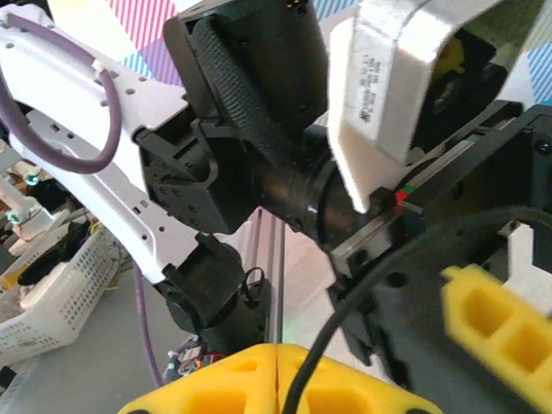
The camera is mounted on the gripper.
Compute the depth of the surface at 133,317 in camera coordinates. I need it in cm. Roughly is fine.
65cm.

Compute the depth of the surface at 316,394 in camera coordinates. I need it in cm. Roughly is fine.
7cm.

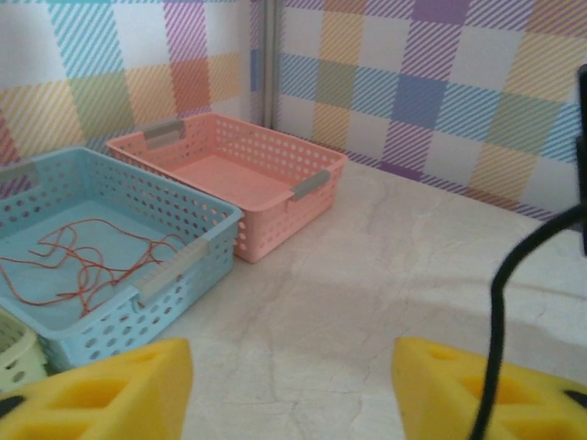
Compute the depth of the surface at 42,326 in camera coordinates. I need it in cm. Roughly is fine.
24cm.

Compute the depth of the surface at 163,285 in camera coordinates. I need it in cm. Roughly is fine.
30cm.

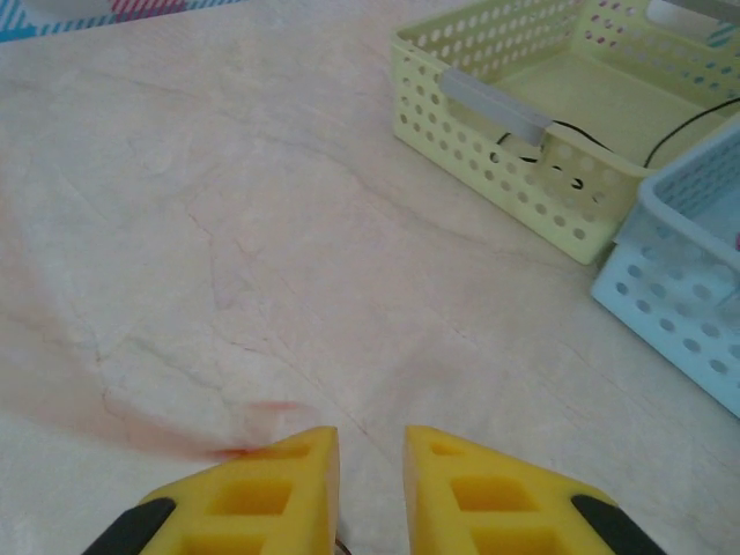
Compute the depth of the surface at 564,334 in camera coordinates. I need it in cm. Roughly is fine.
26cm.

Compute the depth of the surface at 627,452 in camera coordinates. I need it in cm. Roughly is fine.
22cm.

